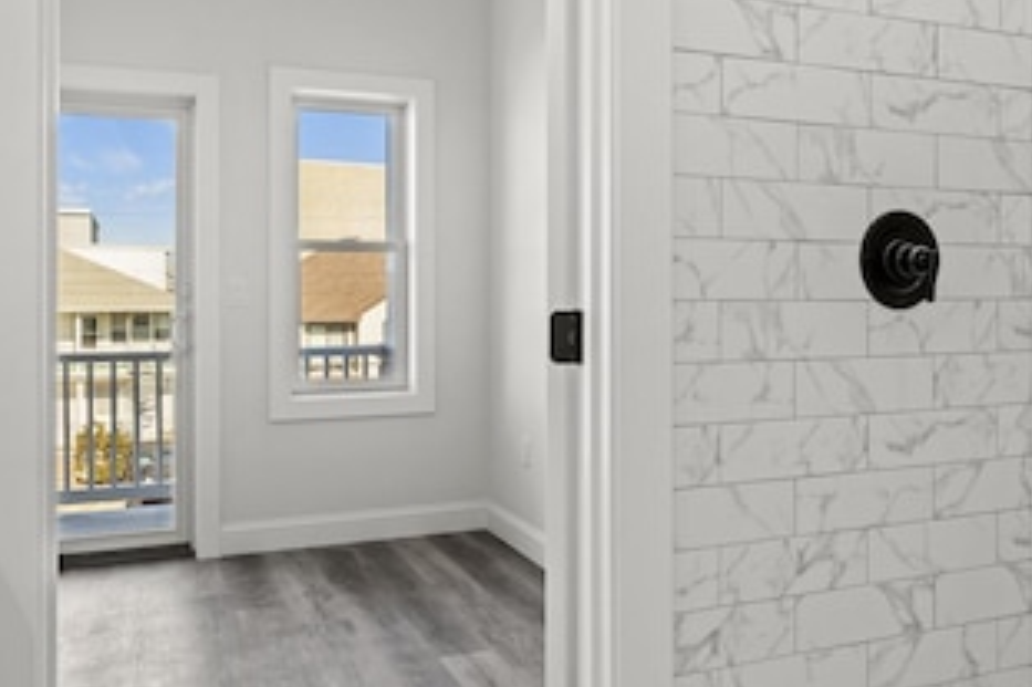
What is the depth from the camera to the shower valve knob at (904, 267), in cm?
191.9
